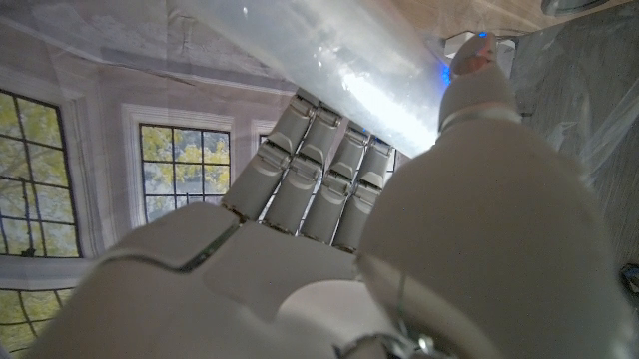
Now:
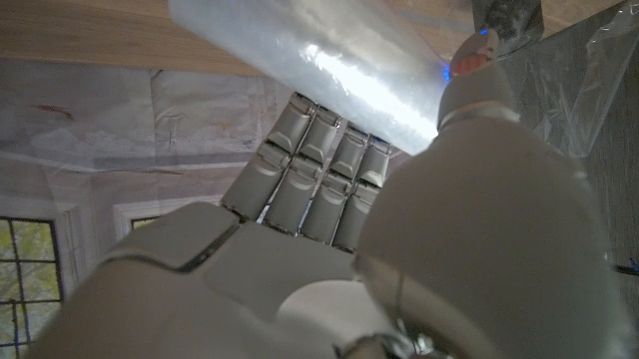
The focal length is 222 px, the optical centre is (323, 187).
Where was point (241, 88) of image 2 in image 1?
out of view
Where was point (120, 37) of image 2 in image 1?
out of view
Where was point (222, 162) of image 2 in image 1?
[236, 81]
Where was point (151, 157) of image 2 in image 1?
[162, 59]
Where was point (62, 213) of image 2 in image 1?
[68, 101]
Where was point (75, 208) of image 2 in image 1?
[82, 99]
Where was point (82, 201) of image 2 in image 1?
[89, 93]
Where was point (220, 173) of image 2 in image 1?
[233, 93]
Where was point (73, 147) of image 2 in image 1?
[78, 28]
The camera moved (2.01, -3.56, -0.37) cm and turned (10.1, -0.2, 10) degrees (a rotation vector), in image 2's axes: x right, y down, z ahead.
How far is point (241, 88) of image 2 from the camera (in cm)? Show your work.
Same point in image 1: out of view, so can't triangulate
Depth by eye ≈ 53.4 cm
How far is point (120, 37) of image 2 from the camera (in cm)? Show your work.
Same point in image 1: out of view, so can't triangulate
Depth by eye ≈ 36.8 cm
